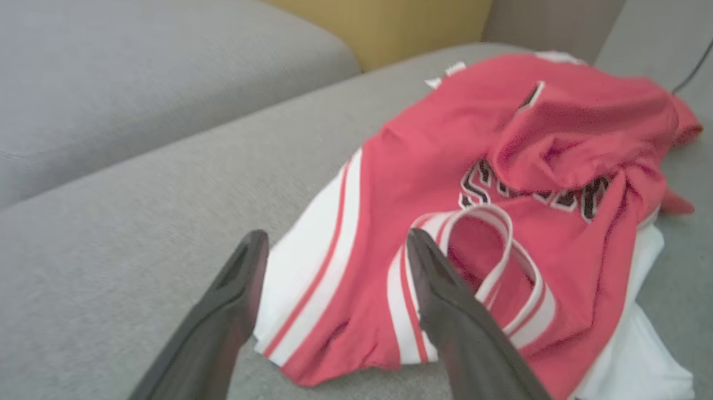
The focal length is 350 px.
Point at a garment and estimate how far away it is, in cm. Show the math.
Pixel: (451, 178)
Edges: (307, 207), (664, 240)
Size in pixels = √((664 - 307)² + (240 - 207)²) = 359 px
Real size ≈ 21.4 cm
Distance = focal length × real size / size in pixels = 350 × 21.4 / 359 = 20.9 cm
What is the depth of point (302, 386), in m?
0.16
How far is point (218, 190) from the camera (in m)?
0.26
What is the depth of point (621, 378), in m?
0.16
